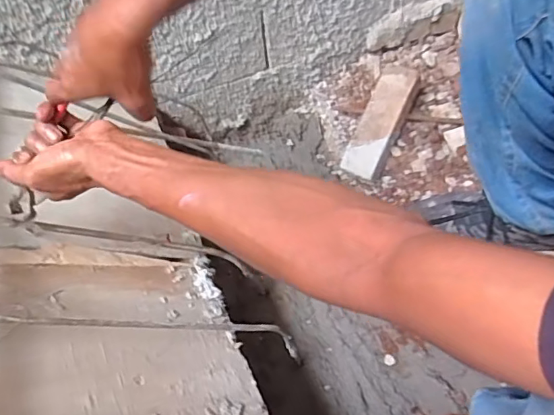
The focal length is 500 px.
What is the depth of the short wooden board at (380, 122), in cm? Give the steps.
Endpoints: (406, 67), (356, 176)
Physical size ≈ 21.1 cm
Size in the image = √((406 − 356)² + (176 − 67)²) = 120 px
Depth = focal length × physical size ÷ size in the image = 500 × 21.1 ÷ 120 = 87.9 cm
